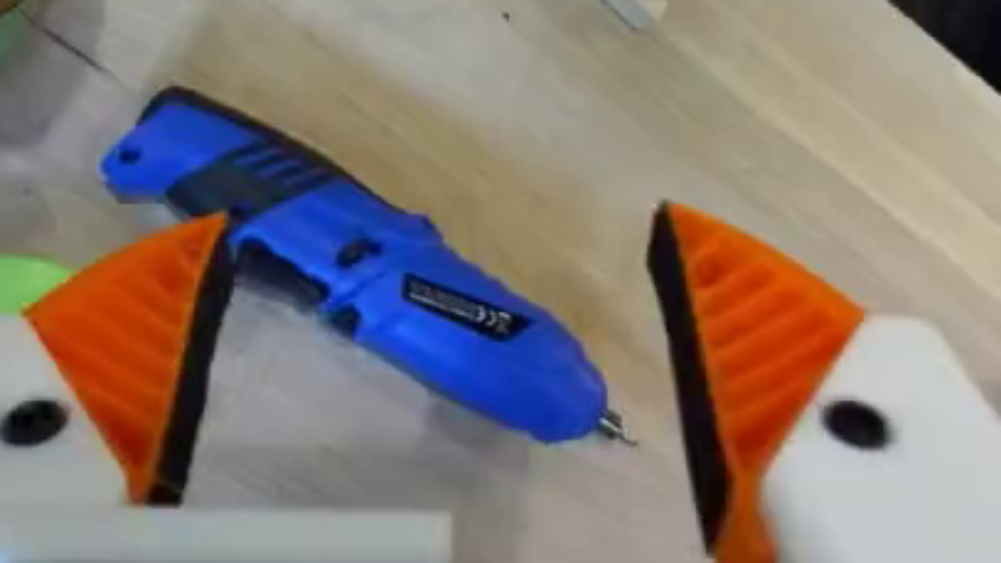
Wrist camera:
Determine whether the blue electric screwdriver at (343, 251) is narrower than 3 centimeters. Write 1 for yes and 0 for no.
0
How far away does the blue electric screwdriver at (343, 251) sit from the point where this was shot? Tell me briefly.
Looks like 31.4 centimeters.
